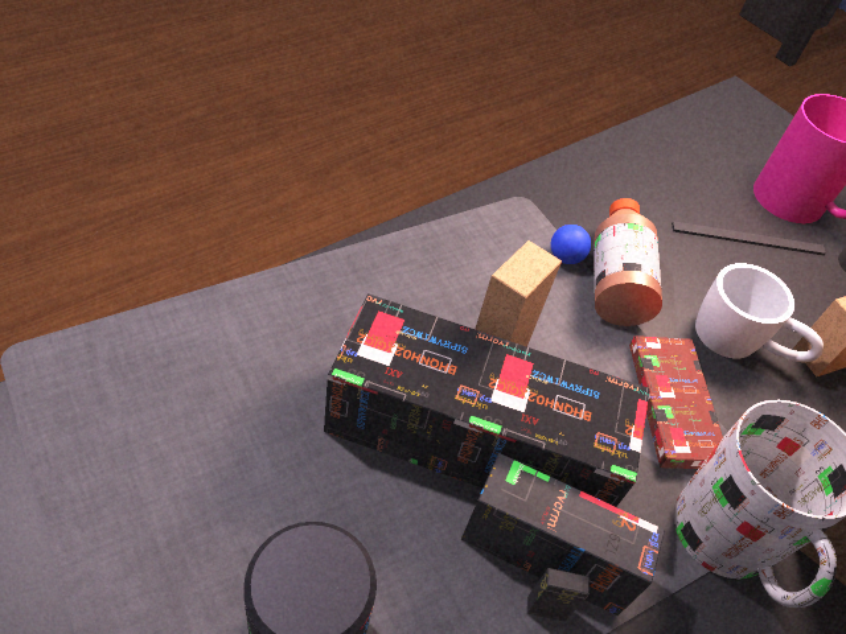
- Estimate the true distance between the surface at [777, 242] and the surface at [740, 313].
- 20.2 centimetres
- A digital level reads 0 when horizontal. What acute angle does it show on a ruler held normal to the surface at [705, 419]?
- 90 deg
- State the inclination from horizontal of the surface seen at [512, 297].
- 89 deg
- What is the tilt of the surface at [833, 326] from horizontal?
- 90 deg
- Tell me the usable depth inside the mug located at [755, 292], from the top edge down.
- 5.6 centimetres
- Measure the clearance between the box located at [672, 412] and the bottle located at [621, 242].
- 1.9 centimetres
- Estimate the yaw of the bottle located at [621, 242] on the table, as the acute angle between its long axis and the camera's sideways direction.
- 82 deg
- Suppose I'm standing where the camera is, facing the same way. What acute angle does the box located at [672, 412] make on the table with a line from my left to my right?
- 88 deg
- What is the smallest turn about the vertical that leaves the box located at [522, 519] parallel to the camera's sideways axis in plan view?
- 24 deg
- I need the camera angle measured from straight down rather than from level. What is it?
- 39 deg
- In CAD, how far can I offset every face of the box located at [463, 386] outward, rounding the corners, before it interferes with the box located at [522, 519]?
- 0.5 centimetres
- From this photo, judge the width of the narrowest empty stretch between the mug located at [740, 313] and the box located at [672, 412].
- 2.0 centimetres
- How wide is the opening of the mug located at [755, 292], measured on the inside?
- 6.2 centimetres
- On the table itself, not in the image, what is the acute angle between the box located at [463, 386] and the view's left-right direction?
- 18 deg
